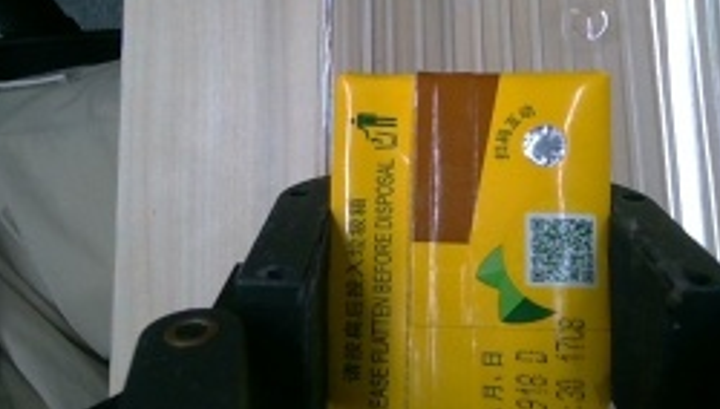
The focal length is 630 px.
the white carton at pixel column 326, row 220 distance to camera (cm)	no white carton in view
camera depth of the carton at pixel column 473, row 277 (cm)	7.1
